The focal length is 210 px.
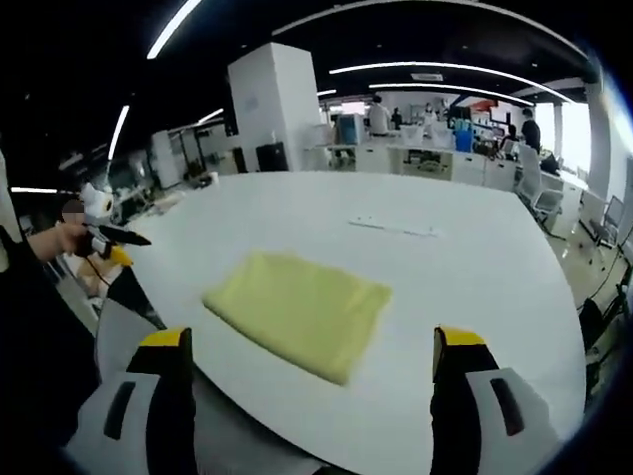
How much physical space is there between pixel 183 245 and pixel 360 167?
7.310 feet

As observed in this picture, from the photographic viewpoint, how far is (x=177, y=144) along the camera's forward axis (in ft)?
16.05

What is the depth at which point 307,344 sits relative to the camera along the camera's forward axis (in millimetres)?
320

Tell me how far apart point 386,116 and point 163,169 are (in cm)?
604.9

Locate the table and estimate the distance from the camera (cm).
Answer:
(465, 288), 35.4 cm

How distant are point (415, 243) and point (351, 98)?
6489mm

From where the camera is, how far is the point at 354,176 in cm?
113.7

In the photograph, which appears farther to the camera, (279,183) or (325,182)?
(279,183)

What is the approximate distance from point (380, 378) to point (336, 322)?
0.13m

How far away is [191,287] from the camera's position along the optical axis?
0.48 m

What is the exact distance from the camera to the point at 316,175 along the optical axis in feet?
4.11

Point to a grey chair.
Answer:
[127, 322]

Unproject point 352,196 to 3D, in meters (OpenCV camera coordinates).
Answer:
(0.151, -0.172, 0.872)

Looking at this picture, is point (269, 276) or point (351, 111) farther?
point (351, 111)

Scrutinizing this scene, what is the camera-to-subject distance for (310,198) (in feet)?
3.00

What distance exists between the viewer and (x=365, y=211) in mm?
732

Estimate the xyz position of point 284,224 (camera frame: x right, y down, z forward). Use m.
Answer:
(-0.111, -0.045, 0.728)

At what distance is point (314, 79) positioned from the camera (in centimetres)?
291.7

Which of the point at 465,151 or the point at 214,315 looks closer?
the point at 214,315
